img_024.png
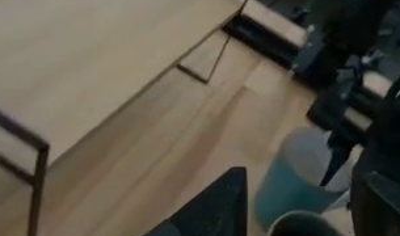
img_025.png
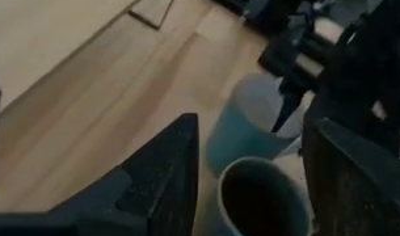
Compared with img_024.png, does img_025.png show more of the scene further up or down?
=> down
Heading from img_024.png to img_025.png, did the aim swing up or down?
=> down
